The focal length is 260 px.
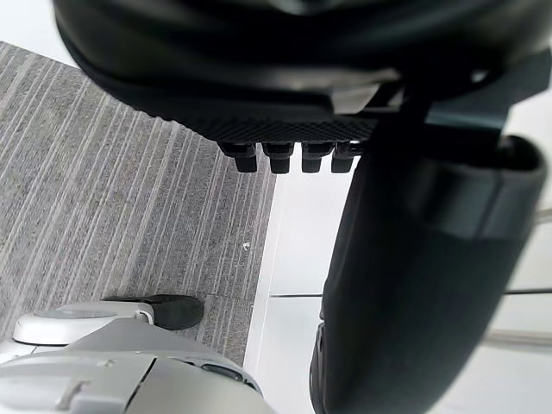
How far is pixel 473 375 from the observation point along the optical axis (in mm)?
159

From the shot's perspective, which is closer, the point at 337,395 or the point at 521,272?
the point at 337,395

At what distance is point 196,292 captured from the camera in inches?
22.53

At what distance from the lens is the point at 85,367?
10.1cm

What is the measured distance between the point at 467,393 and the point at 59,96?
81.8 cm

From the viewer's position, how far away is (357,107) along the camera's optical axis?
0.054 metres

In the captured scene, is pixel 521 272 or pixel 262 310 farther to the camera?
pixel 262 310

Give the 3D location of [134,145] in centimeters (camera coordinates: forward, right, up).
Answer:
(59.1, -35.7, 16.7)

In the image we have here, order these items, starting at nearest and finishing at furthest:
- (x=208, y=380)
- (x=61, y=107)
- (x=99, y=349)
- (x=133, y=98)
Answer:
1. (x=133, y=98)
2. (x=208, y=380)
3. (x=99, y=349)
4. (x=61, y=107)

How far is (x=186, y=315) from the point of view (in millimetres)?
519

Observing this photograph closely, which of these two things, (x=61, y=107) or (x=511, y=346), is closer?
(x=511, y=346)

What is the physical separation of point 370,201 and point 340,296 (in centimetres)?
2.5

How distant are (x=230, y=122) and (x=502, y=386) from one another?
199mm

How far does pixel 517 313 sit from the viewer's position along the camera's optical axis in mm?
143

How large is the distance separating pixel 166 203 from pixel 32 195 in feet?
0.790

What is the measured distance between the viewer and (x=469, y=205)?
0.046 m

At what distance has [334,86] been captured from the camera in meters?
0.051

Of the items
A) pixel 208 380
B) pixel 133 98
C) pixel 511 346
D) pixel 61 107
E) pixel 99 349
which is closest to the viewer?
pixel 133 98

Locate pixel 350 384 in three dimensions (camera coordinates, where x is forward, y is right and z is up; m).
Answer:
(0.064, 0.015, -0.042)

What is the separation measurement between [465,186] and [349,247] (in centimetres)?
2.6

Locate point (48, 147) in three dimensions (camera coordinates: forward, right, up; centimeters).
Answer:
(52.4, -49.8, 14.4)

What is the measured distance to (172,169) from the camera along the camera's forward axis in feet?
2.009

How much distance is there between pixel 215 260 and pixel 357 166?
22.99 inches
